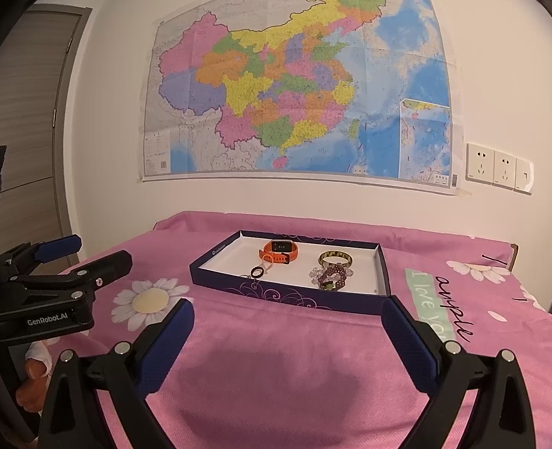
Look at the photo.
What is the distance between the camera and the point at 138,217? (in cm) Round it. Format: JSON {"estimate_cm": 75}
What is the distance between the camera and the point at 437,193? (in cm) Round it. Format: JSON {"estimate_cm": 43}
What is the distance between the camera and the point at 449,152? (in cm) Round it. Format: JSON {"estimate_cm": 39}
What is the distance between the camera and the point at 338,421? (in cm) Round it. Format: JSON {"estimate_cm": 13}
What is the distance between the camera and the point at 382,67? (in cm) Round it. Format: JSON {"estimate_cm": 39}
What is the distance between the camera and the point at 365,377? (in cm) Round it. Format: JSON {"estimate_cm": 17}
